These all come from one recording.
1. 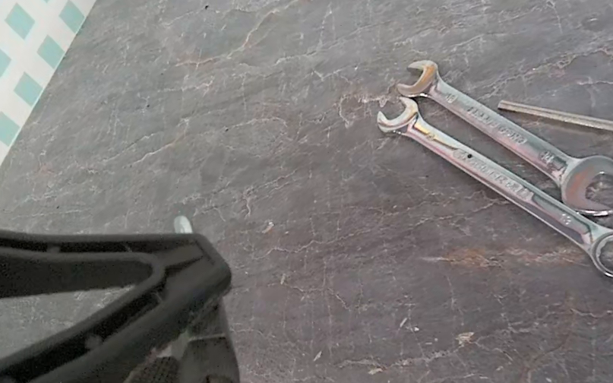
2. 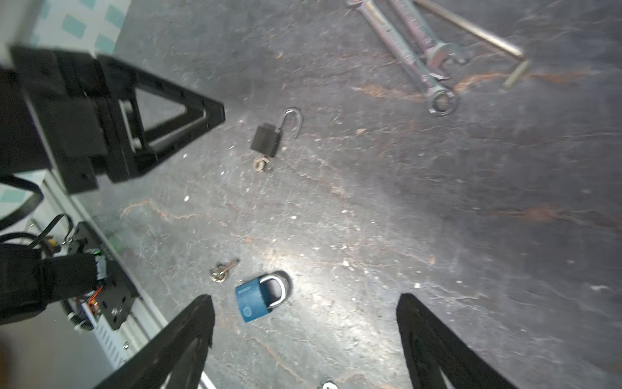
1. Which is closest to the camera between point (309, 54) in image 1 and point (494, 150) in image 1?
Point (494, 150) in image 1
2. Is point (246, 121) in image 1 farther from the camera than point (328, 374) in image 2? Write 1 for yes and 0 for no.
1
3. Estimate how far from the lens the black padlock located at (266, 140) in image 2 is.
About 26.4 cm
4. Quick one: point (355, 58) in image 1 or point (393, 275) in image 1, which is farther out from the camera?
Point (355, 58) in image 1
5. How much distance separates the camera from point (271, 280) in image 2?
About 24.8 cm
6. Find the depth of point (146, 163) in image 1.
About 43.4 cm
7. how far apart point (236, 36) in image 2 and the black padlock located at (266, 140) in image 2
About 15.7 cm
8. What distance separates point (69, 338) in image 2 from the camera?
About 39.2 cm
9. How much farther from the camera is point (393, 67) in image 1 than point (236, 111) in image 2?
7.1 cm
